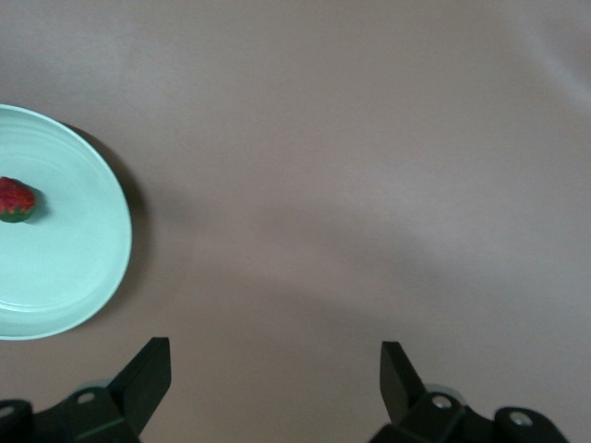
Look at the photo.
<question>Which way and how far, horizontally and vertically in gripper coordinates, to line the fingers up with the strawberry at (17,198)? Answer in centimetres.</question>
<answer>It's 22.0 centimetres left and 7.3 centimetres up in the gripper's frame.</answer>
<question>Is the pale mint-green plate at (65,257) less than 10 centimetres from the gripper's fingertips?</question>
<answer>No.</answer>
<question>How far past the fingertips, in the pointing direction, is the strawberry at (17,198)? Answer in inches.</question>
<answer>5.2 inches along the approach axis.</answer>
